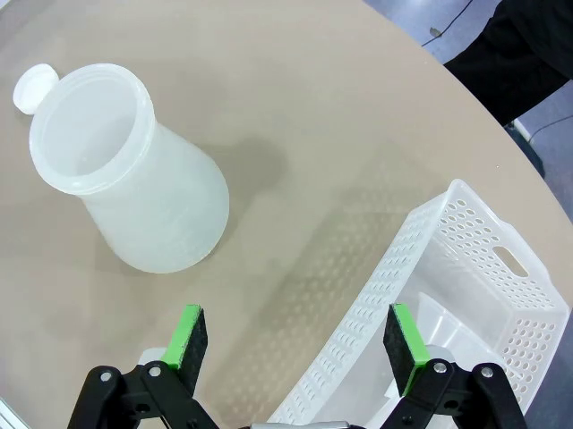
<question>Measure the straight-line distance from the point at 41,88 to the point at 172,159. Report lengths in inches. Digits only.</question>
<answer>9.2</answer>
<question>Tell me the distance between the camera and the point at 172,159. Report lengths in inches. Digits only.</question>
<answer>5.4</answer>
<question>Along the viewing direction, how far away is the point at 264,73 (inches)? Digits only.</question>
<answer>11.2</answer>
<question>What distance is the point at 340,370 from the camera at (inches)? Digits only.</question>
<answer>7.6</answer>
